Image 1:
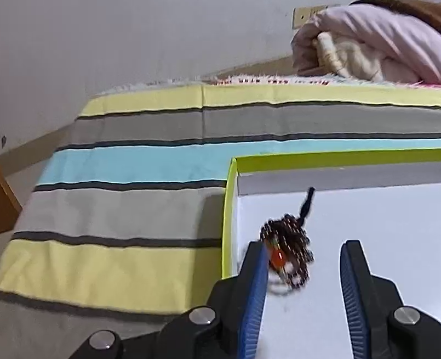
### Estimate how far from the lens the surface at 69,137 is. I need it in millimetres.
Roughly 312 millimetres

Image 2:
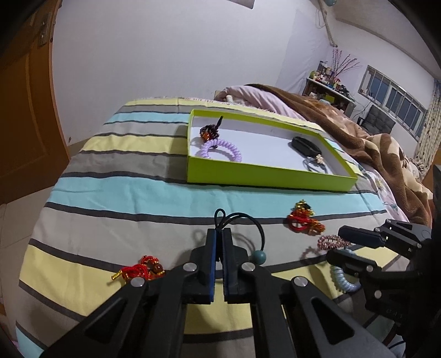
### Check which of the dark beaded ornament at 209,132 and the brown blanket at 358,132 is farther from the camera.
The brown blanket

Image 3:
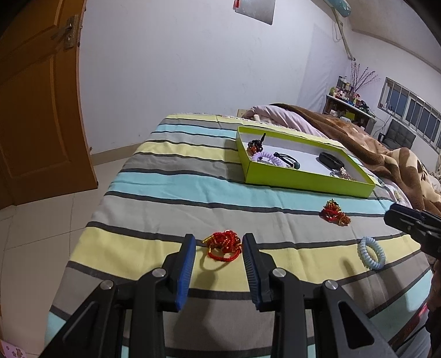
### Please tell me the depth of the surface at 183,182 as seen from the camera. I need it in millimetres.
Roughly 224 millimetres

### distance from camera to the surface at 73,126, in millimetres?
Roughly 627 millimetres

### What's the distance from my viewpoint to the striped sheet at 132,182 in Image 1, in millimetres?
Roughly 256 millimetres

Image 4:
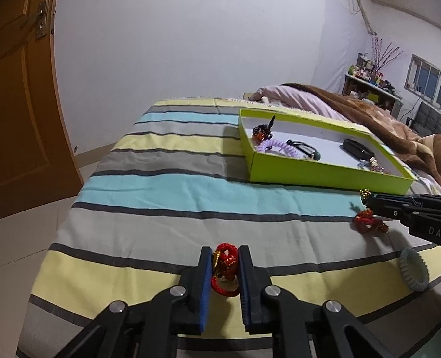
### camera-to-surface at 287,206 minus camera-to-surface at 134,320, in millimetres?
Roughly 125 millimetres

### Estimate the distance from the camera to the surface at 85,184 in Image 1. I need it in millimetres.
Roughly 259 millimetres

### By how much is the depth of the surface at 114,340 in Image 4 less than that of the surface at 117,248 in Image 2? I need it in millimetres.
77 millimetres

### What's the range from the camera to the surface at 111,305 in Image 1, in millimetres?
Roughly 182 millimetres

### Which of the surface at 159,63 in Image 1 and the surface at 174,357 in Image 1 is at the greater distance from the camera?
The surface at 159,63 in Image 1

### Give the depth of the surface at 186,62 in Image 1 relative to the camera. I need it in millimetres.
Roughly 1218 millimetres

